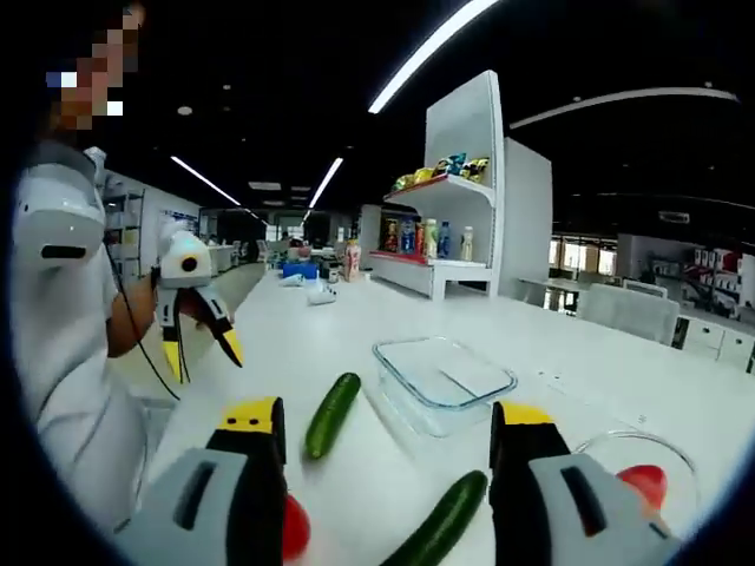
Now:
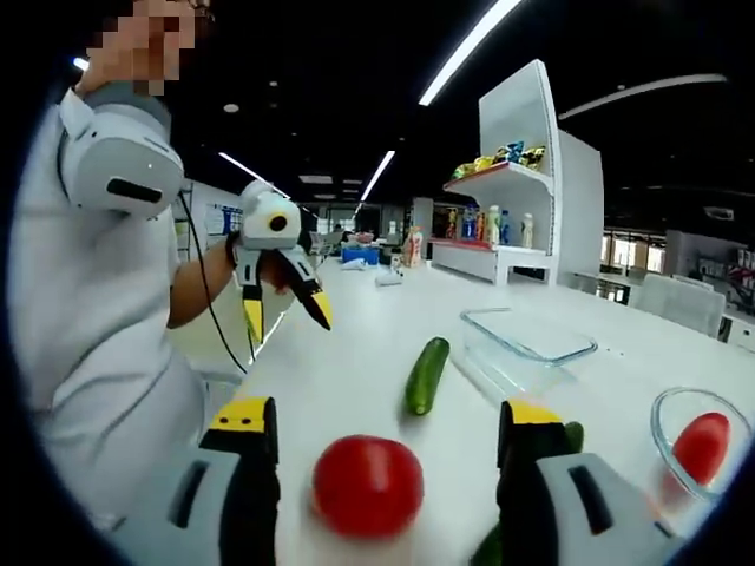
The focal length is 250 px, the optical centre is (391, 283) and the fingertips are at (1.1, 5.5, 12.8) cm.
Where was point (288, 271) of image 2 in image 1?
[204, 309]
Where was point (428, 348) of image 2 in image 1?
[337, 386]
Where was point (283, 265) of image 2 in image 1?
[199, 303]
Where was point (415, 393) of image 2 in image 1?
[313, 436]
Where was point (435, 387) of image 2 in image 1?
[339, 426]
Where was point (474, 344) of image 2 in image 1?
[387, 379]
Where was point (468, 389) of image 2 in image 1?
[376, 428]
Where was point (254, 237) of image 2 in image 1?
[169, 277]
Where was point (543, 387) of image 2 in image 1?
[459, 428]
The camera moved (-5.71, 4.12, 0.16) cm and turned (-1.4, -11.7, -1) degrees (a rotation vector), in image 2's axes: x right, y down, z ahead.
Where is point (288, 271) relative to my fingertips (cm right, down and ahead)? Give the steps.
Same point in image 1: (204, 309)
Lens distortion: too large to triangulate
Estimated depth ≈ 31.8 cm
Right of the camera ≈ -14.1 cm
Down from the camera ≈ -1.5 cm
Offset = (right, down, depth) − fingertips = (-14.1, -1.5, 31.8) − (1.1, 5.5, 12.8) = (-15.2, -7.0, 19.0) cm
Between the fingers? no
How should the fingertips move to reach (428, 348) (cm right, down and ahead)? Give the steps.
Same point in image 1: (337, 386)
Lens distortion: too large to triangulate
Estimated depth ≈ 30.2 cm
Right of the camera ≈ 4.6 cm
Down from the camera ≈ 8.2 cm
Offset = (right, down, depth) − fingertips = (4.6, 8.2, 30.2) − (1.1, 5.5, 12.8) = (3.5, 2.7, 17.4) cm
Between the fingers? no
